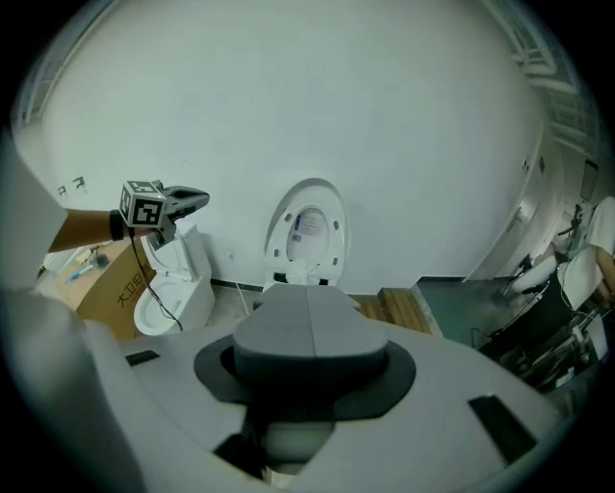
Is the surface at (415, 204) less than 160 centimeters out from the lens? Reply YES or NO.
YES
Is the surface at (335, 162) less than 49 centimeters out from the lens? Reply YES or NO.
NO
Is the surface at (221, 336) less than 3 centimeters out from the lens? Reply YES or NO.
NO
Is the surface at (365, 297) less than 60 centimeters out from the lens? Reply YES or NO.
NO
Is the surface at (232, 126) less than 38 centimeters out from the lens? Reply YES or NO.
NO
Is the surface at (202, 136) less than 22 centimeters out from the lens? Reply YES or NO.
NO
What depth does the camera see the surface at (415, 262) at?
Its depth is about 101 centimeters.
